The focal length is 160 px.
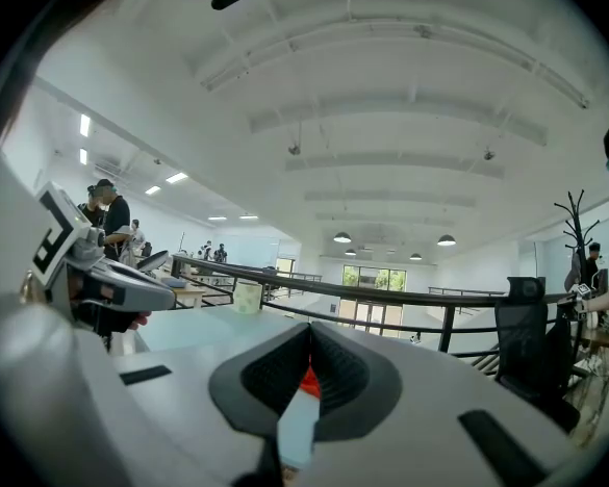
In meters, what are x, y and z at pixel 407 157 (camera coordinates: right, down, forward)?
(2.255, -1.921, 2.822)

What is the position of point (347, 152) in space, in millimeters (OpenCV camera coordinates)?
(943, -2062, 3182)

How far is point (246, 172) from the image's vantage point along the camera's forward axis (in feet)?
9.436

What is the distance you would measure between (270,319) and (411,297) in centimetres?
89.0

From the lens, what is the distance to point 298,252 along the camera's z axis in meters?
5.681

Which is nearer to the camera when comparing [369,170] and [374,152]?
[374,152]

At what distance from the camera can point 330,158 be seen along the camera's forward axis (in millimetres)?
3461

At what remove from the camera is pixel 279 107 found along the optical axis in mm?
2183

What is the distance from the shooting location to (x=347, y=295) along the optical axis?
98.1 centimetres

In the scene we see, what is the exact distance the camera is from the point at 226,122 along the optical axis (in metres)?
2.149

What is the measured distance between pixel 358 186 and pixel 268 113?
9.807 feet

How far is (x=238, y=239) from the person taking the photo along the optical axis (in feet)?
19.836

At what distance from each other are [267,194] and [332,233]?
11.568 feet

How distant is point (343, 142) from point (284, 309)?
3299mm

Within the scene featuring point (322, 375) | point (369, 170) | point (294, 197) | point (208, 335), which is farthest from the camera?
point (294, 197)

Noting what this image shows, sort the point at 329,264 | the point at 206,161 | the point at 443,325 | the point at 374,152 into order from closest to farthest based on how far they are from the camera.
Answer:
1. the point at 443,325
2. the point at 206,161
3. the point at 374,152
4. the point at 329,264

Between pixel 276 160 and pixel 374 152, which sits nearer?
pixel 374 152

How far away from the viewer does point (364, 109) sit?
74.68 inches

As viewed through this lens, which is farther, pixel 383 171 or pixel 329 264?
pixel 329 264

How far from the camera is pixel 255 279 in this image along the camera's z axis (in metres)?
1.238

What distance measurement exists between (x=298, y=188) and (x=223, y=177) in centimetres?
277.1

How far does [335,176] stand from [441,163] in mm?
2597

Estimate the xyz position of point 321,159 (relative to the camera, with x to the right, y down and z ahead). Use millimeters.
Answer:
(389, -2037, 3537)
